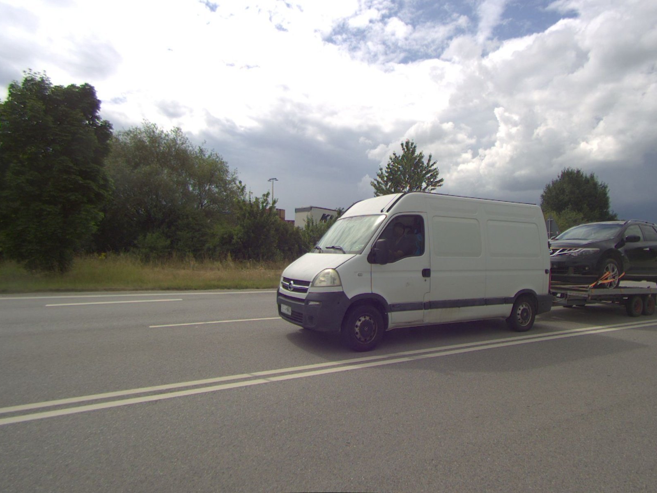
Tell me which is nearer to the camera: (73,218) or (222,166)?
(73,218)

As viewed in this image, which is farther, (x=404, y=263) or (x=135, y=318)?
(x=135, y=318)

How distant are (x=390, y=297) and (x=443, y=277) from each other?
1.13m

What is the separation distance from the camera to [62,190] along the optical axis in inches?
659

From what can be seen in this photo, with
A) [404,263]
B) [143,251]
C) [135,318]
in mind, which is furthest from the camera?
[143,251]

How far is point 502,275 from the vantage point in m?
7.30

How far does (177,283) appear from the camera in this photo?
15.1m

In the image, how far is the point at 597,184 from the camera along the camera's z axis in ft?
177

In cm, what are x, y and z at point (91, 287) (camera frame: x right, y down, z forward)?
(-762, 127, 1312)

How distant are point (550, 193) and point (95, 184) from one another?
5607 centimetres

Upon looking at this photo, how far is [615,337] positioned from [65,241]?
1914cm

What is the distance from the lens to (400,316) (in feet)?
20.3

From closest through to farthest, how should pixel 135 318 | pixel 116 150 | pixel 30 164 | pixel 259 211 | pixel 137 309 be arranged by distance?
pixel 135 318 < pixel 137 309 < pixel 30 164 < pixel 259 211 < pixel 116 150

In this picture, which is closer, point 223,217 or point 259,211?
point 259,211

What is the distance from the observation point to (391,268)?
6233 millimetres

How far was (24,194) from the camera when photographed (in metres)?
16.2

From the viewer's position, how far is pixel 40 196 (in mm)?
16729

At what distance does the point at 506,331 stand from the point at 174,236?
2422 cm

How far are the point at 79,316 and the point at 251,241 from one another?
19.4 metres

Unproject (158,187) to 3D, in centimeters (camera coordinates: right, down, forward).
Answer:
(-1125, -377, 2698)

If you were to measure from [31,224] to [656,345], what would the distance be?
19584 mm

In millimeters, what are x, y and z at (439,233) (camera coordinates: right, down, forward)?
(1984, -213, 7205)

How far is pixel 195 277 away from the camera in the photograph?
15.6m
